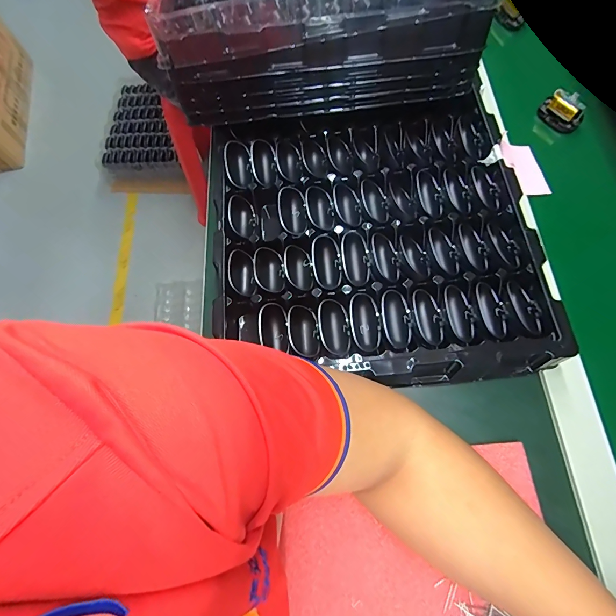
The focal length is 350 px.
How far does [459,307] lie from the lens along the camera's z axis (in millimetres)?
355

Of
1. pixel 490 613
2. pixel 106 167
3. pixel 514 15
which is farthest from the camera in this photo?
pixel 106 167

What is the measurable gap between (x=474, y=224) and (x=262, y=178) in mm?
260

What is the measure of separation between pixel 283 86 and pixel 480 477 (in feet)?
1.376

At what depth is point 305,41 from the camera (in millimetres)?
341

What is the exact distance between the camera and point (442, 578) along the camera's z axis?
0.942ft

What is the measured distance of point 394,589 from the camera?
287mm

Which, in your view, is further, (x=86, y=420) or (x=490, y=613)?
(x=490, y=613)

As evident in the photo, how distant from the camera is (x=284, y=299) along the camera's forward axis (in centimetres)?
35.6

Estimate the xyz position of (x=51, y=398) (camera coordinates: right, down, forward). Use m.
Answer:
(-0.079, 0.028, 0.107)

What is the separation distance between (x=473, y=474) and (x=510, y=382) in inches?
5.16

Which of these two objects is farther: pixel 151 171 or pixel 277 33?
pixel 151 171

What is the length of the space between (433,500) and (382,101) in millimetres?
409

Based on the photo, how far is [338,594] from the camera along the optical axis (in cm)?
28.8

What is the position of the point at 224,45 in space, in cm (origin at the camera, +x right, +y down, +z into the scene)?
(-8.2, -25.9, 34.2)

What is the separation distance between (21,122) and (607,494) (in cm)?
216.0

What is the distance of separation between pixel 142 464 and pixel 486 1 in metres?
0.462

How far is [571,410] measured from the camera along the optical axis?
33.0cm

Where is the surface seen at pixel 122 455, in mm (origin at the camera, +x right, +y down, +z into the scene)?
(-58, 46, 109)

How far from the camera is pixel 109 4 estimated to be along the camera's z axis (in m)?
0.741

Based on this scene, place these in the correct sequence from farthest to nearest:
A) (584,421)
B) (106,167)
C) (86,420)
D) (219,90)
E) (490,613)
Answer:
(106,167) → (219,90) → (584,421) → (490,613) → (86,420)

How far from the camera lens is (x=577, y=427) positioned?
325mm
